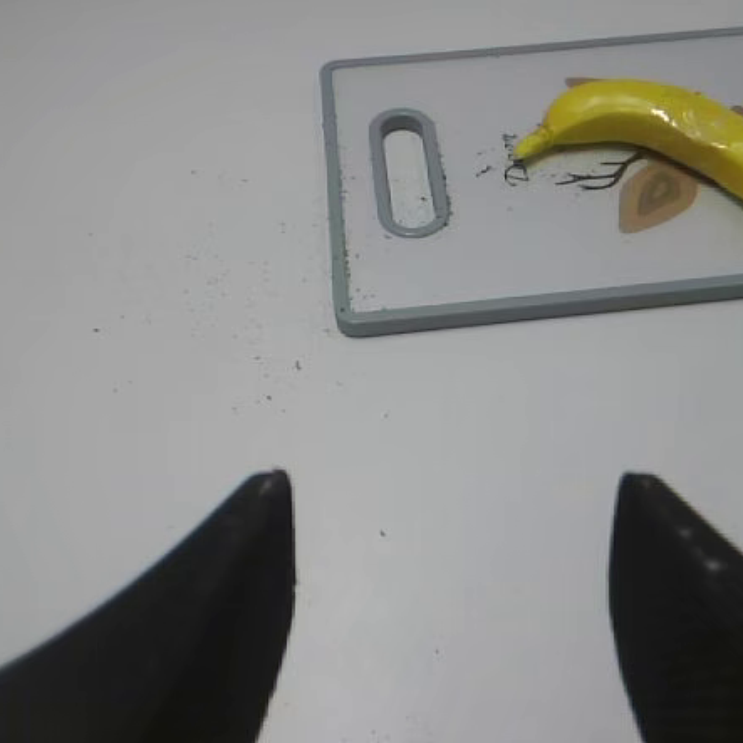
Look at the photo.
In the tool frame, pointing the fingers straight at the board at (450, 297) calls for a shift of 0.3 centimetres right and 6.7 centimetres down.
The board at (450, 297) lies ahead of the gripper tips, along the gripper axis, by 30.0 centimetres.
